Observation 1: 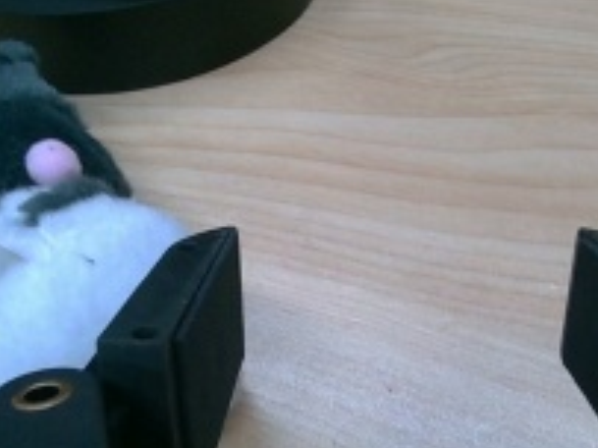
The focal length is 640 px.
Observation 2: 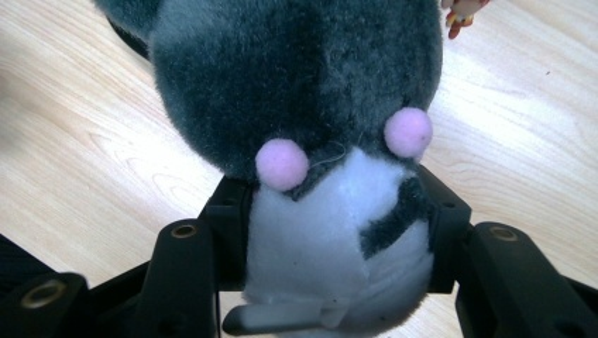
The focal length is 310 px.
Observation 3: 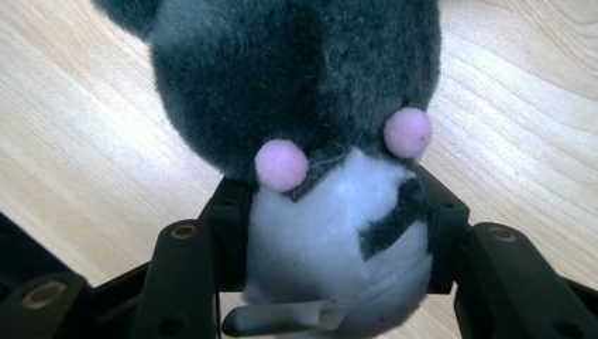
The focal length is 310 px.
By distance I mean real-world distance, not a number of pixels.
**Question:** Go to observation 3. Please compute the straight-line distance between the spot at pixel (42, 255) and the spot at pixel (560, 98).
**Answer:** 306 millimetres

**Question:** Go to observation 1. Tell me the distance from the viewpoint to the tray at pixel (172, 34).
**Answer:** 211 millimetres

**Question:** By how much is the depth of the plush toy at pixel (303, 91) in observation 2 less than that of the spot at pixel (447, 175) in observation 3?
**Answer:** 96 millimetres

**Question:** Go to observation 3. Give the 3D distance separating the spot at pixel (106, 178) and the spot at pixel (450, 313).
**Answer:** 211 millimetres

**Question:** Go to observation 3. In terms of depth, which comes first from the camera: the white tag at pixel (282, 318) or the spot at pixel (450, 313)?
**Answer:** the white tag at pixel (282, 318)

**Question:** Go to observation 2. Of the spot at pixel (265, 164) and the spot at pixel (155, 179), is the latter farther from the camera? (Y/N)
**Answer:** Y

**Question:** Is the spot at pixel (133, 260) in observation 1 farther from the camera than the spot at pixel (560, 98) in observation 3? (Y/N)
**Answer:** N

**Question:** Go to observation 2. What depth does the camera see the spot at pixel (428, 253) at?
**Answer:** 77 millimetres

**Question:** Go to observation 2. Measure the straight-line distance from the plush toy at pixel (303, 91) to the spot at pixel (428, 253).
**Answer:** 51 millimetres

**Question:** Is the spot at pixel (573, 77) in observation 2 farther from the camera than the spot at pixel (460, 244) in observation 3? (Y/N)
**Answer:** Y

